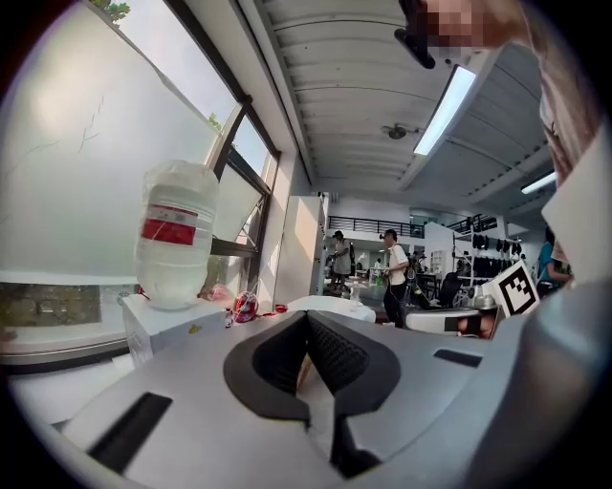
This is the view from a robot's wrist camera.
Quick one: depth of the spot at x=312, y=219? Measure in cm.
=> 157.4 cm, roughly.
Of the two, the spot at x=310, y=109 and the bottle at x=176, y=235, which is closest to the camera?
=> It's the bottle at x=176, y=235.
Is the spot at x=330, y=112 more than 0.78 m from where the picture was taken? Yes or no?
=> yes
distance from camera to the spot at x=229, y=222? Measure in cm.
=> Close to 125.3 cm.
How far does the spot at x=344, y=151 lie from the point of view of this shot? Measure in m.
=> I'd say 1.911 m.
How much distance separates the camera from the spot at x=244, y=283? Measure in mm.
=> Approximately 1658 mm.
